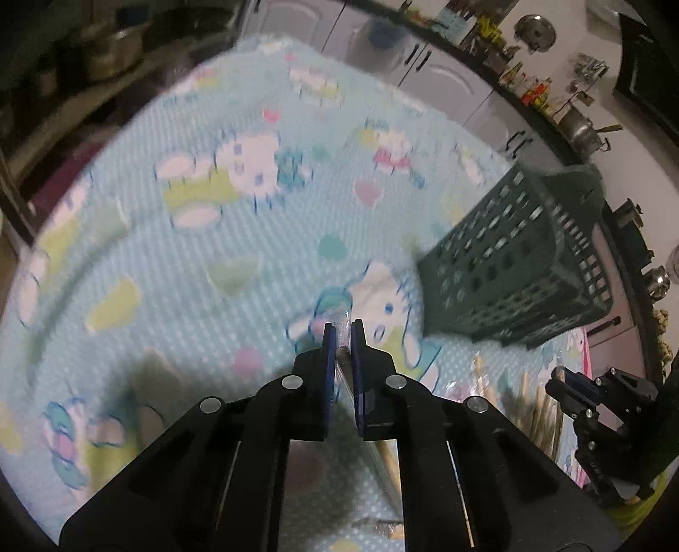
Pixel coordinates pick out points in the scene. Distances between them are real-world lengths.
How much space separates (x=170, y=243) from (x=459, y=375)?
22.4cm

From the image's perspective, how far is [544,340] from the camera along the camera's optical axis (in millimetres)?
218

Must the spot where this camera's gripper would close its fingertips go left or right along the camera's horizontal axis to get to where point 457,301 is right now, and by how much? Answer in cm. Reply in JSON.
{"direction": "right", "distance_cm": 8.0}

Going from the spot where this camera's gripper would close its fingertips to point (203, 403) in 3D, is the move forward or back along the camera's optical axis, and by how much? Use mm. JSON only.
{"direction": "back", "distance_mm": 66}

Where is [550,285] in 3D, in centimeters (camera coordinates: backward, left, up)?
(-11.8, -12.6, -0.9)

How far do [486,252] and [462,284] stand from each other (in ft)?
0.090

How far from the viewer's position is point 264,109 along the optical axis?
23.2cm

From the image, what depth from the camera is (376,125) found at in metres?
0.306

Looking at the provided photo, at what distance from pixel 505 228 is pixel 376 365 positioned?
0.115 m

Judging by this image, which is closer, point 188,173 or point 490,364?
point 188,173

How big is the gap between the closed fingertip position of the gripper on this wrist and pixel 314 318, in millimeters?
28

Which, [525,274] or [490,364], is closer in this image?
[525,274]

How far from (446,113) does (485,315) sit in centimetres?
133.5

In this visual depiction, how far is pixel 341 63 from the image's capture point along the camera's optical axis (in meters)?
0.405

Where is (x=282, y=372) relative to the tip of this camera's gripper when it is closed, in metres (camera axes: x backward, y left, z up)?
(-0.001, 0.030, -0.020)

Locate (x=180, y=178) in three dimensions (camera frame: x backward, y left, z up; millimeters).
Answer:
(-158, 116, 68)

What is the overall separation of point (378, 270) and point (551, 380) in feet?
0.578

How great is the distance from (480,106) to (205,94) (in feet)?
4.405

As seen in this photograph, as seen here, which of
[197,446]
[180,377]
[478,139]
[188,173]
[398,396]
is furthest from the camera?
[478,139]

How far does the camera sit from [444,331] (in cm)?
18.8

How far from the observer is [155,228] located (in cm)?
13.5

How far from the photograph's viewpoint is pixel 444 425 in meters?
0.063

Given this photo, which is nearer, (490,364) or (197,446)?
(197,446)

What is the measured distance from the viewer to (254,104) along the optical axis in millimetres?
232

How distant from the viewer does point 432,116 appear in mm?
424

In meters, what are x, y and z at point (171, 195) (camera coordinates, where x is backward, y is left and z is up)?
(-0.149, 0.116, 0.052)

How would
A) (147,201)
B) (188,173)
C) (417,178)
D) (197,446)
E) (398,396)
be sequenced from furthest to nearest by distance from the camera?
(417,178)
(188,173)
(147,201)
(398,396)
(197,446)
